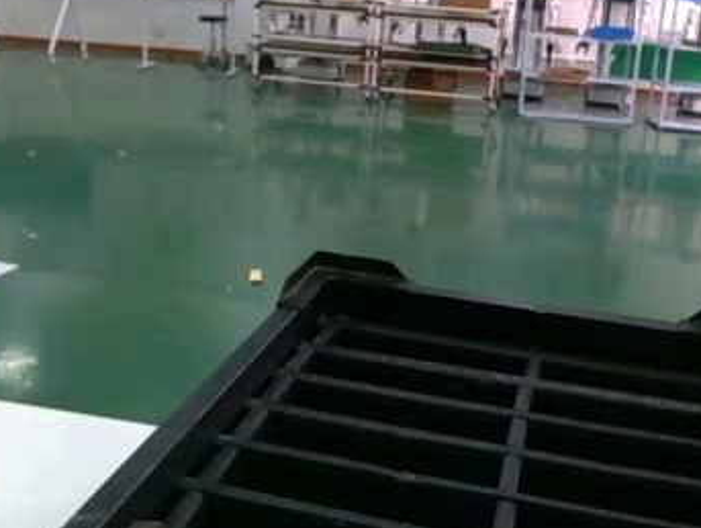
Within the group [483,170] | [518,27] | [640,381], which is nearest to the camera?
[640,381]

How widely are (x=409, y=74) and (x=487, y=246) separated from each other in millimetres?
2899

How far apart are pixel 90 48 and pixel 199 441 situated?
6641 millimetres

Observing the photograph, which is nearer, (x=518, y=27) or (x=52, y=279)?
(x=52, y=279)

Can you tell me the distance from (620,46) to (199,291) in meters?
3.800

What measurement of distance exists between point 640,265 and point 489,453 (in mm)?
2750

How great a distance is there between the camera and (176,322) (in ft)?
8.035

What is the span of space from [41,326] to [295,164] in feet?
6.387

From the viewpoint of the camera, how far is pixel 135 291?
2621 millimetres

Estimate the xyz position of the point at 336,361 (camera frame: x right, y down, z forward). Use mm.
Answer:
(-9, 61, 517)

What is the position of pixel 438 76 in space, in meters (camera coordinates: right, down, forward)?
(0.630, -1.342, 5.649)

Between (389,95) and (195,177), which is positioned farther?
(389,95)

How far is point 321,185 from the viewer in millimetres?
3770

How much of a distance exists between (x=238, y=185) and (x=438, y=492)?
341.0cm

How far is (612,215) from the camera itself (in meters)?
3.510

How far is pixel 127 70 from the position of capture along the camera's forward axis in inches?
246.92

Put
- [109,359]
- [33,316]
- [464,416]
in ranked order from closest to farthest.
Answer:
[464,416]
[109,359]
[33,316]

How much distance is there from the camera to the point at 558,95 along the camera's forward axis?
5.598m

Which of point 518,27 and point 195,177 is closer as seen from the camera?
point 195,177

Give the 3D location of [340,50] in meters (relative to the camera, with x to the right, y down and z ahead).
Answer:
(-0.072, -1.527, 5.653)

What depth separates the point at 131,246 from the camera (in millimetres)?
2973

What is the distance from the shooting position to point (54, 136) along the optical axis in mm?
4351

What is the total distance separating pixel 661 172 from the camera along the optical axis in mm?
4237
